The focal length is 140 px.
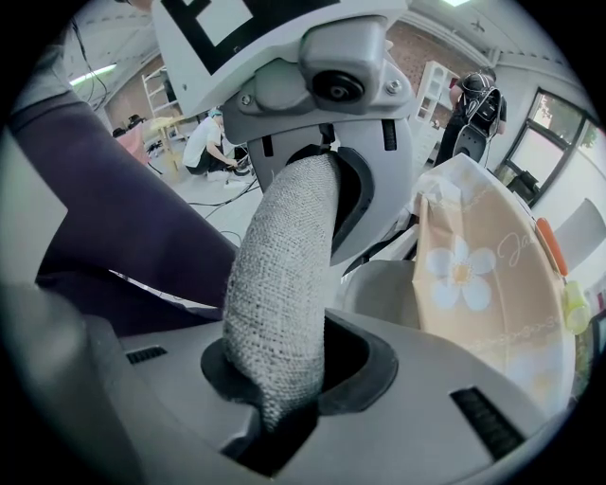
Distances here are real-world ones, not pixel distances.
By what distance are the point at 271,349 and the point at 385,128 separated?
0.138m

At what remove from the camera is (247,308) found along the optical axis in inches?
1.75

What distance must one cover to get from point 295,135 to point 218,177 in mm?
1644

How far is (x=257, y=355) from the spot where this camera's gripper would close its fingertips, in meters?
0.068

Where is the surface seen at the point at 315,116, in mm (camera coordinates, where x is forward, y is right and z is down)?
(82, 9, -87)

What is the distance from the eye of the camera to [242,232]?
1073mm

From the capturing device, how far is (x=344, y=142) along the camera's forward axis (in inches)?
3.47

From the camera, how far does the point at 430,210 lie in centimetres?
28.3

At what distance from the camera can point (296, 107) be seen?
0.074 m

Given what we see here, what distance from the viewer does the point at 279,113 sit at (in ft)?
0.273

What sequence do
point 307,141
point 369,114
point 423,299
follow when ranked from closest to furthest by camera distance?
1. point 369,114
2. point 307,141
3. point 423,299

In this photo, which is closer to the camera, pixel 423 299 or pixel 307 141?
pixel 307 141

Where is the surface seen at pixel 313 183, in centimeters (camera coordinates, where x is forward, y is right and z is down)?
(8.8, 0.7, -3.6)

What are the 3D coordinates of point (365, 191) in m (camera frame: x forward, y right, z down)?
(0.101, 0.048, -0.036)

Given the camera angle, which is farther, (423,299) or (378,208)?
(423,299)

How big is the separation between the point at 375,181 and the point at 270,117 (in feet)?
0.310

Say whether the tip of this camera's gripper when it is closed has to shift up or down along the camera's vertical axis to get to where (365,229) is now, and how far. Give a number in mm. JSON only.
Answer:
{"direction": "up", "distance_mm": 61}

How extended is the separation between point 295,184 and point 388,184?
71mm

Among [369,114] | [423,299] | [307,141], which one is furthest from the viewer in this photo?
[423,299]

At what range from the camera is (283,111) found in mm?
80

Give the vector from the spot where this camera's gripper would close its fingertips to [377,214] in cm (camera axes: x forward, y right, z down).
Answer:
(0.0, 6.7, -7.3)

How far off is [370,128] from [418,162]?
9.946 feet

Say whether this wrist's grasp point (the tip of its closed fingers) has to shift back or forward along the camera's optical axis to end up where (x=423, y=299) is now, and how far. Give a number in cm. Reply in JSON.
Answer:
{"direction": "forward", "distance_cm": 14.9}

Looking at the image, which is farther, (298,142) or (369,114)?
(298,142)

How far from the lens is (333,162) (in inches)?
3.87

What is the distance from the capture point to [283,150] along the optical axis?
102 mm

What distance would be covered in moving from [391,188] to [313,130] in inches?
2.89
